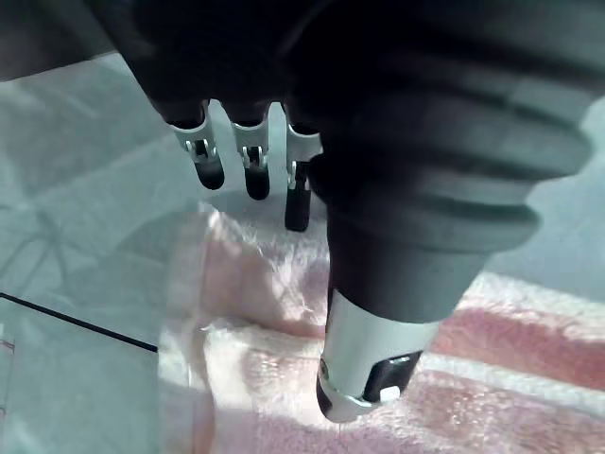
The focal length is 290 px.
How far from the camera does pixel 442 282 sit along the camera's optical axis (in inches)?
2.39

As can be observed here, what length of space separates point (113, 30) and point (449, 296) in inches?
3.82

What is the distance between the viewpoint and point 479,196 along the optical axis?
5.2cm

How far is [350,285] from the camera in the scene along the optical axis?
6.9cm

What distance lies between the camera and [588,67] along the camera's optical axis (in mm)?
43

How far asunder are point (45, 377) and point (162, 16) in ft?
0.875

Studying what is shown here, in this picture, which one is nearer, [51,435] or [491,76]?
[491,76]

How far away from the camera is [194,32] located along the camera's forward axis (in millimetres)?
64

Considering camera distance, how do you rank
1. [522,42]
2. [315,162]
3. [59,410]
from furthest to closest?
[59,410]
[315,162]
[522,42]

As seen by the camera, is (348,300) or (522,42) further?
(348,300)

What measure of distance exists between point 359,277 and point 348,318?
15 millimetres

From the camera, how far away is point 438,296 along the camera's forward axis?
62 millimetres

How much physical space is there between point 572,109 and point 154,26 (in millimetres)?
83

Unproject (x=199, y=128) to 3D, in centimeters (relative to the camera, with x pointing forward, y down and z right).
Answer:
(11.8, -4.4, -4.6)

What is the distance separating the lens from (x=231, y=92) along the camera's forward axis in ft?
0.259

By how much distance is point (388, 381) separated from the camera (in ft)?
0.256

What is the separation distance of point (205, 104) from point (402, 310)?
0.319 feet

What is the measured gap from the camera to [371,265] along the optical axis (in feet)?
0.205

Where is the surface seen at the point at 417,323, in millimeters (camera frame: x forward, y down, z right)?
(66, 21, 25)

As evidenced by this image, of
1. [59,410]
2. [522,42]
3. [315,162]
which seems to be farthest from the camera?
[59,410]

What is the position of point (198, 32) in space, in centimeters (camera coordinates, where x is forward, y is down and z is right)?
(6.4, -4.5, -2.5)

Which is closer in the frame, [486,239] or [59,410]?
[486,239]
